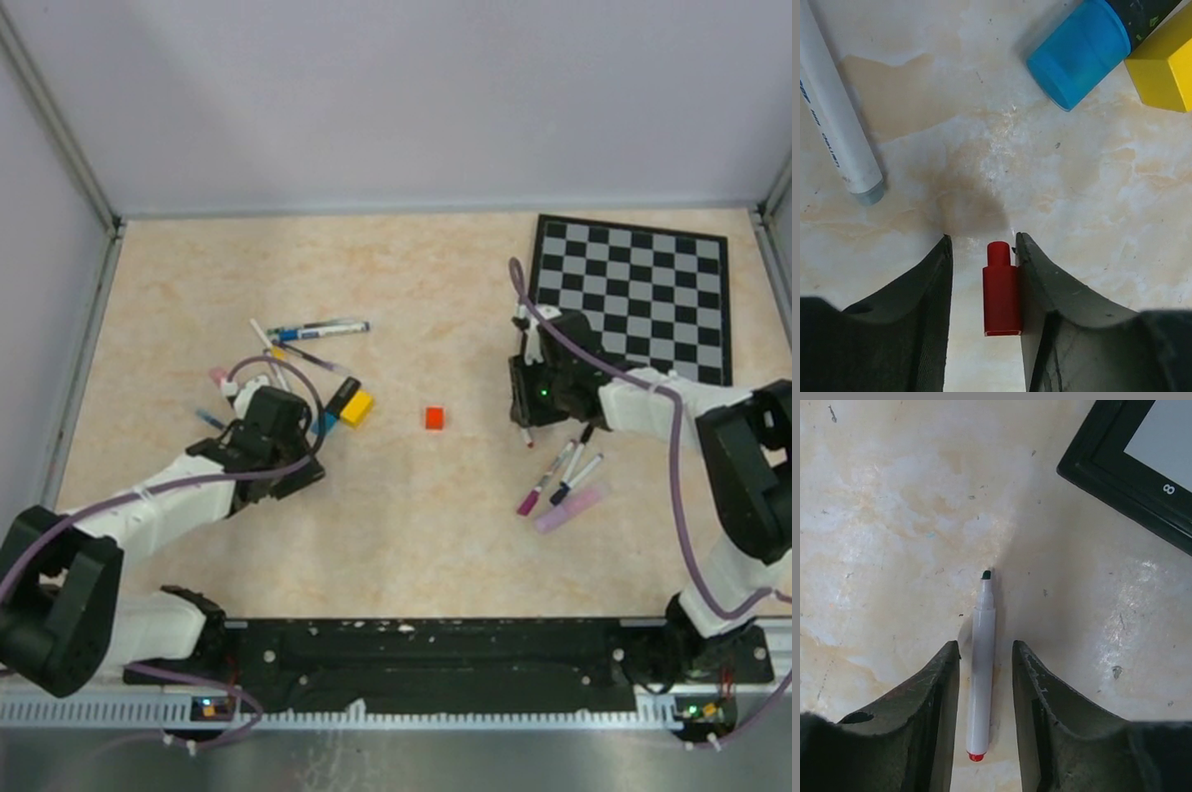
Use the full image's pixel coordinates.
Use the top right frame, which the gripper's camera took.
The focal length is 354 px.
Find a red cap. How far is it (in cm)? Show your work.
Position in the image: (1002, 298)
Endpoints: (1000, 241), (1003, 335)
Size in the image = sqrt((1003 - 1000)^2 + (335 - 241)^2) = 94 px
Actual size ≈ 3.4 cm
Depth = focal length * actual size / size in the image = 354 * 3.4 / 94 = 12.8 cm
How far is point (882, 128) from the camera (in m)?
0.13
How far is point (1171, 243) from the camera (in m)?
0.20
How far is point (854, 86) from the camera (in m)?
0.12
